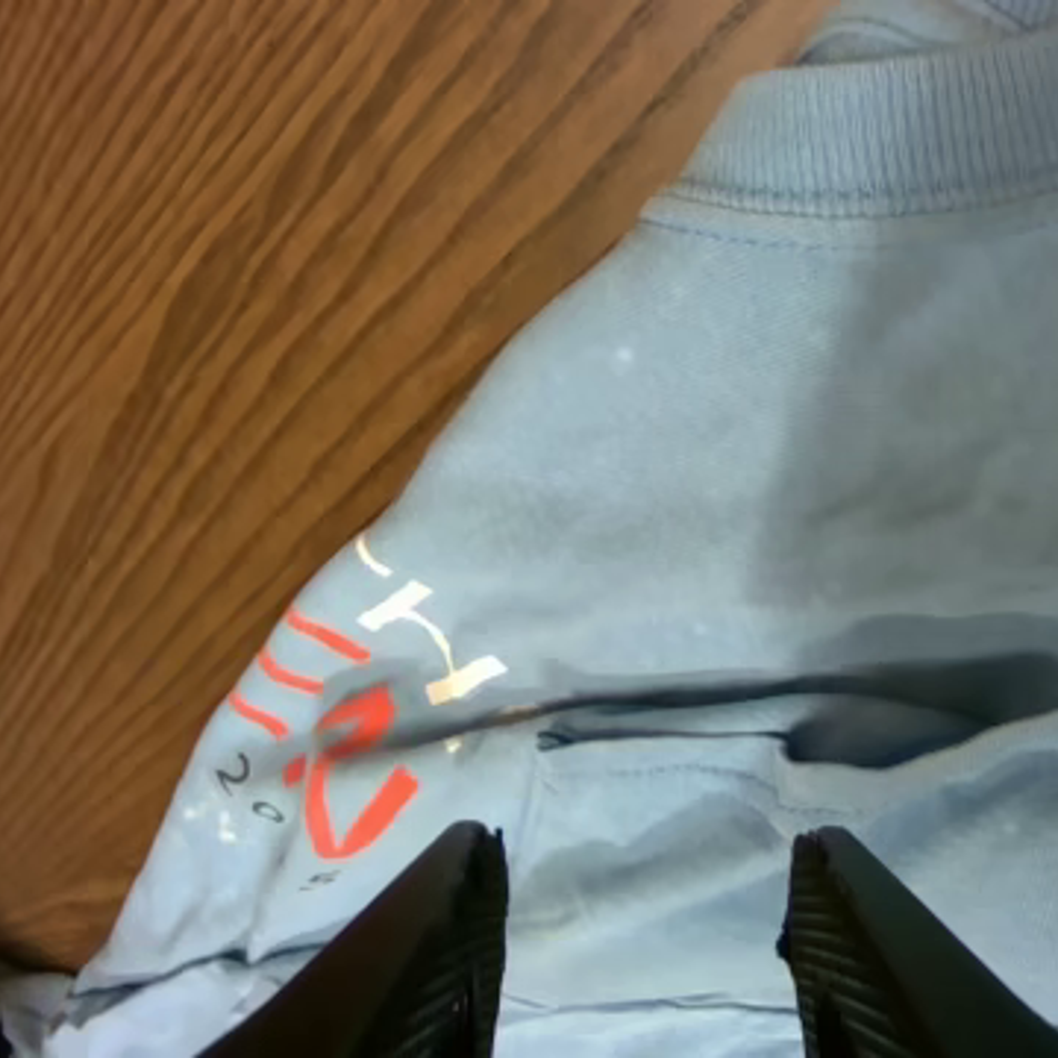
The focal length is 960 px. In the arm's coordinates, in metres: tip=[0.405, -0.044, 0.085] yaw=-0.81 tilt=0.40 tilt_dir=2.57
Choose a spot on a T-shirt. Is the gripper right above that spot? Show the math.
T-shirt: at (891, 545)
Spot straight below the gripper: (825, 519)
Error right in the picture: about 0.011 m
Error up in the picture: about -0.003 m
Picture right, in the arm's axes = (cos(yaw), sin(yaw)) = (cos(-0.81), sin(-0.81)) = (0.689, -0.724)
Picture up, in the arm's axes = (-sin(yaw), cos(yaw)) = (0.724, 0.689)
Move = error right * picture right + error up * picture up = 0.011 * (0.689, -0.724) + (-0.003) * (0.724, 0.689) = (0.005, -0.010) m
Target = tip + move = (0.405, -0.044) + (0.005, -0.010) = (0.410, -0.054) m
Length of the move = sqrt(0.005^2 + (-0.010)^2) = 0.011 m
Lined up (within 0.02 m)? 0.011 < 0.02, so yes
